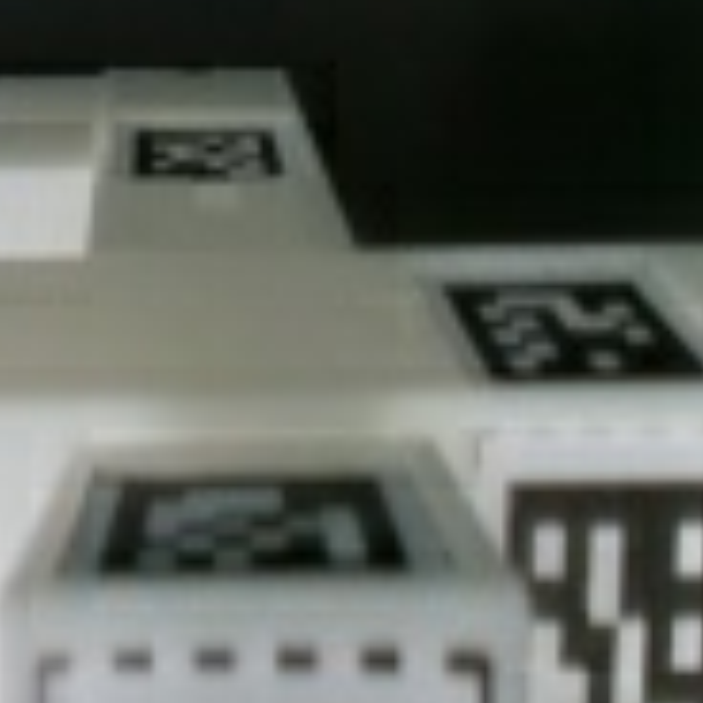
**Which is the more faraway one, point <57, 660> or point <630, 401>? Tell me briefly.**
Of point <57, 660> and point <630, 401>, the more distant from the viewpoint is point <630, 401>.

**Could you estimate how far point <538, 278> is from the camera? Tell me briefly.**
The camera sees point <538, 278> at a depth of 12.1 cm.

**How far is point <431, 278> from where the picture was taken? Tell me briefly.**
The distance from the camera to point <431, 278> is 11.7 cm.

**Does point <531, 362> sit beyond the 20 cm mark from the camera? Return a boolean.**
false

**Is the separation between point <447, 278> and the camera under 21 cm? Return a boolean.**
true

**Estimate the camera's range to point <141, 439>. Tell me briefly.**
Relative to the camera, point <141, 439> sits at a depth of 10.1 cm.

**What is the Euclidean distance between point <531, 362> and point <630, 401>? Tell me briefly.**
Point <531, 362> and point <630, 401> are 0.9 cm apart.

